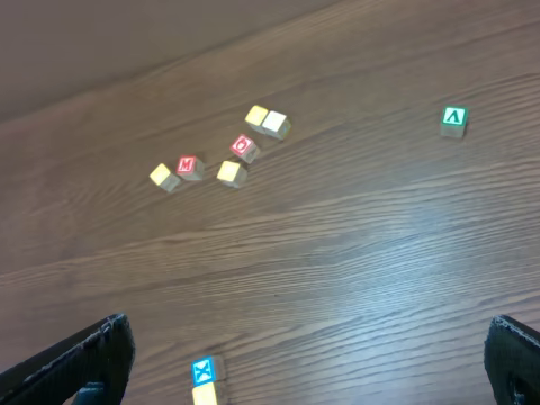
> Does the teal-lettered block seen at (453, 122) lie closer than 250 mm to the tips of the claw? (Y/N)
N
